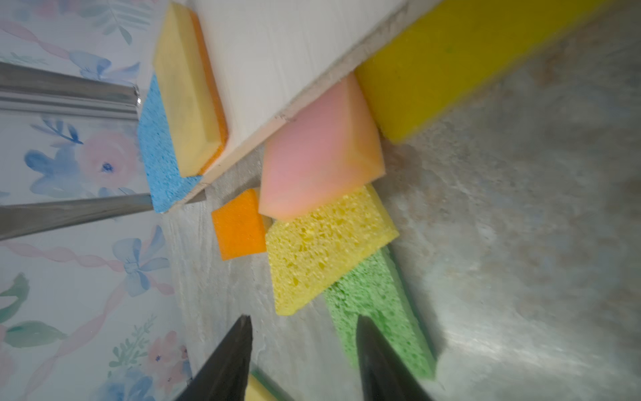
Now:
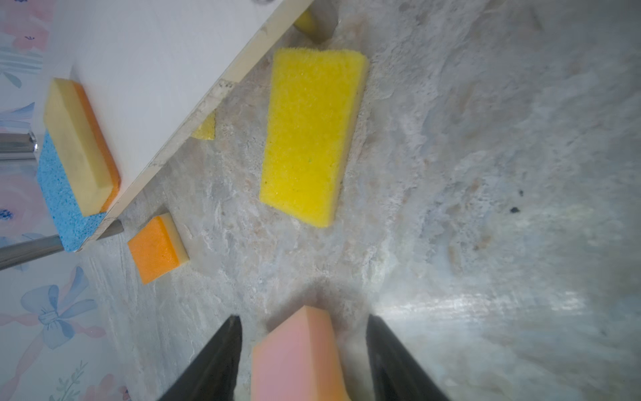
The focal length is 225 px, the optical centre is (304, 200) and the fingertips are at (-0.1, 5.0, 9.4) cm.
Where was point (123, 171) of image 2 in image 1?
[233, 126]
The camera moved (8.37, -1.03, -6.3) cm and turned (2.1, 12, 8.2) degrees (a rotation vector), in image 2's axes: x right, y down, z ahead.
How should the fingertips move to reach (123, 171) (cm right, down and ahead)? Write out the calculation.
Match in image 1: (233, 126)
Lens distortion: small
With the camera's turn undone = (233, 126) rotated by (-2.1, -12, -8.2) degrees = (167, 143)
Disparity in x = 167 - 123 = 44 px
Pixels from centre = 167 - 304 = -137 px
Depth = (focal length · move right - pixels from centre · move ahead) / disparity = (225 · 8.37 - (-137) · (-6.3)) / 44 = (1883.25 - 863.1) / 44 = 1020.15 / 44 = 23.2 cm
Right of the camera ≈ -18.6 cm
Down from the camera ≈ -2.8 cm
Offset = (right, down, depth) - fingertips = (-18.6, -2.8, 23.2) - (-0.1, 5.0, 9.4) = (-18.5, -7.8, 13.8) cm
Between the fingers? no
